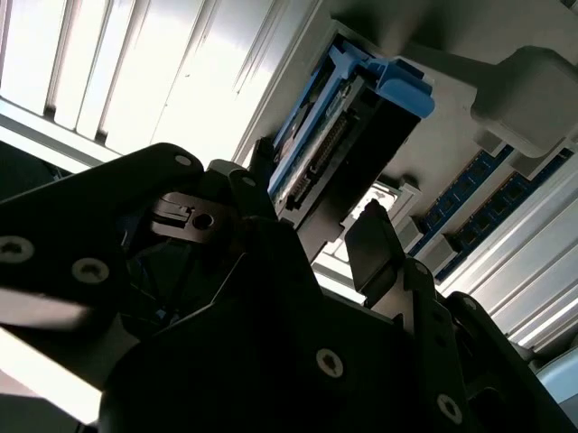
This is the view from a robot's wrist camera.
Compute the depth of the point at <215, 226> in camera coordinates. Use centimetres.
approx. 11.0 cm
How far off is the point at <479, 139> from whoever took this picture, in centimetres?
approx. 26.3 cm
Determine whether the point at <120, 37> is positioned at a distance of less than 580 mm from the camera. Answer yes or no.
yes
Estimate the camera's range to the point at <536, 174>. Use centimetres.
approx. 25.7 cm
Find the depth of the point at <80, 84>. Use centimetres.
approx. 25.9 cm
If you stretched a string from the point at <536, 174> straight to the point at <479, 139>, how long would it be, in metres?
approx. 0.048 m
